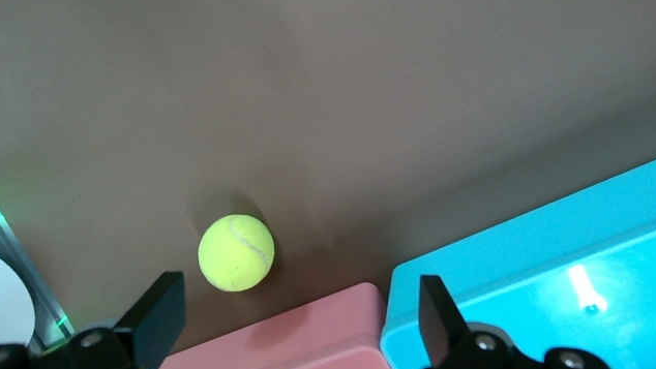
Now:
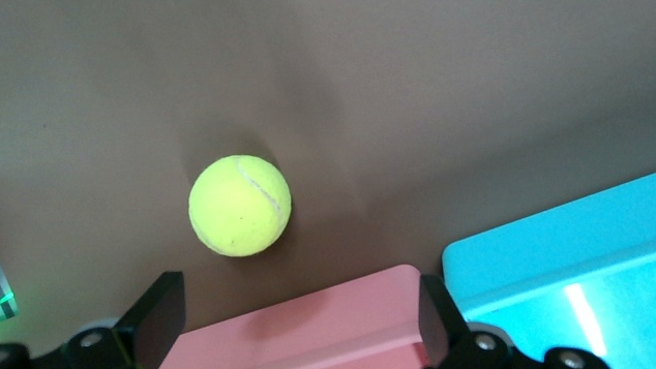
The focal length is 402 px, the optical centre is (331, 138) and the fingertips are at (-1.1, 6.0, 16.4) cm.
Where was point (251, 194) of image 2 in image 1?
[243, 250]
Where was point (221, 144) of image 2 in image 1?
[218, 204]
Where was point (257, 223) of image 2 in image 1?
[249, 270]
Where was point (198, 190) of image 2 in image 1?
[203, 248]
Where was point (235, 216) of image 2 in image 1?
[232, 266]
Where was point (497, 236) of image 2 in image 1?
[439, 255]
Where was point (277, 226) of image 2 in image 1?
[265, 268]
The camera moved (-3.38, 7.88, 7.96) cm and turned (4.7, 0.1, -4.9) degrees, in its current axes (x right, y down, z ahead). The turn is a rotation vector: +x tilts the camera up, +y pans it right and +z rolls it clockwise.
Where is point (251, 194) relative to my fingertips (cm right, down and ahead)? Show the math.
Match in image 1: (243, 250)
Lens distortion: small
Without the rotation = (243, 250) rotated by (-4.7, -0.1, 4.9) degrees = (229, 278)
Disparity in y = 278 - 194 = 84 px
Pixels from centre = 278 - 138 = 140 px
Depth = (focal length × move down - pixels from centre × move ahead) / disparity = (402 × 7.88 - 140 × 7.96) / 84 = (3167.76 - 1114.4) / 84 = 2053.36 / 84 = 24.4 cm
Right of the camera = (x - centre x) × depth / focal length = (251 - 331) × 24.4 / 402 = -4.9 cm
Down from the camera = (y - centre y) × depth / focal length = (194 - 138) × 24.4 / 402 = 3.4 cm
From the fingertips = (right, down, depth) - fingertips = (-4.9, 3.4, 24.4) - (-1.1, 6.0, 16.4) = (-3.8, -2.6, 8.0) cm
Between the fingers? no
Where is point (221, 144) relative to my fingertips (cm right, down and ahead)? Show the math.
Match in image 1: (218, 204)
Lens distortion: small
Without the rotation = (218, 204) rotated by (-4.7, -0.1, 4.9) degrees = (209, 228)
Disparity in y = 228 - 144 = 84 px
Pixels from centre = 228 - 138 = 90 px
Depth = (focal length × move down - pixels from centre × move ahead) / disparity = (402 × 7.88 - 90 × 7.96) / 84 = (3167.76 - 716.4) / 84 = 2451.36 / 84 = 29.2 cm
Right of the camera = (x - centre x) × depth / focal length = (221 - 331) × 29.2 / 402 = -8.0 cm
Down from the camera = (y - centre y) × depth / focal length = (144 - 138) × 29.2 / 402 = 0.4 cm
From the fingertips = (right, down, depth) - fingertips = (-8.0, 0.4, 29.2) - (-1.1, 6.0, 16.4) = (-6.9, -5.6, 12.8) cm
Between the fingers? no
